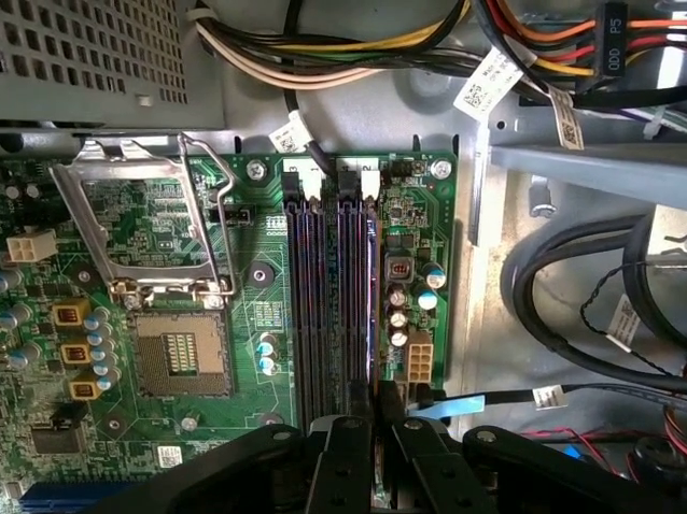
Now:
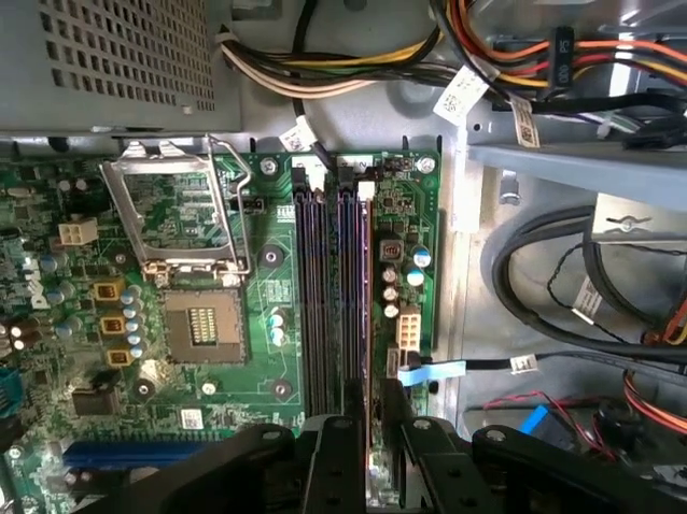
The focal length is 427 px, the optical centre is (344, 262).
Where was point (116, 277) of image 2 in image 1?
[80, 298]
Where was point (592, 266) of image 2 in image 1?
[635, 286]
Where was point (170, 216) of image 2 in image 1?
[141, 228]
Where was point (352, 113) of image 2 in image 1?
[355, 108]
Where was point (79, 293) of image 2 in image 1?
[36, 315]
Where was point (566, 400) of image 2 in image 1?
[594, 433]
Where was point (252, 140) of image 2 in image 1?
[237, 139]
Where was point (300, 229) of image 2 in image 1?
[293, 244]
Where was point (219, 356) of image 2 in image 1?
[200, 387]
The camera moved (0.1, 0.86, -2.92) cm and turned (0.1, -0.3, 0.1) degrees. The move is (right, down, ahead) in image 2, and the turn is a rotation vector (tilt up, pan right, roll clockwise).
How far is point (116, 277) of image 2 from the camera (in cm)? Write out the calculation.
In image 1: (80, 298)
Lens distortion: small
Without the rotation = (80, 298) rotated by (-0.1, 0.3, -0.1) degrees = (83, 299)
Disparity in x = 83 - 116 = -33 px
Pixels from centre = 83 - 344 = -261 px
Depth = (focal length * move right - pixels from centre * move ahead) / disparity = (427 * 0.1 - (-261) * (-2.92)) / (-33) = (42.7 - 762.12) / (-33) = -719.42 / (-33) = 21.8 cm
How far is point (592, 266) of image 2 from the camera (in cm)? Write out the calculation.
In image 1: (635, 286)
Lens distortion: small
Without the rotation = (635, 286) rotated by (-0.1, 0.3, -0.1) degrees = (638, 286)
Disparity in x = 638 - 592 = 46 px
Pixels from centre = 638 - 344 = 294 px
Depth = (focal length * move right - pixels from centre * move ahead) / disparity = (427 * 0.1 - 294 * (-2.92)) / 46 = (42.7 - (-858.48)) / 46 = 901.18 / 46 = 19.6 cm
